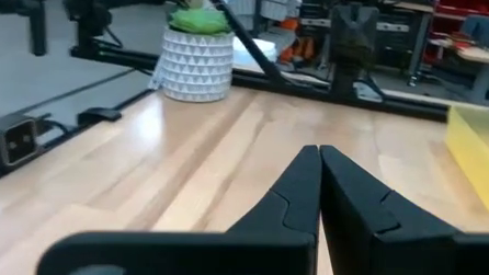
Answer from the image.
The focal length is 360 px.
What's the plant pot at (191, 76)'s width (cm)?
13.6 cm
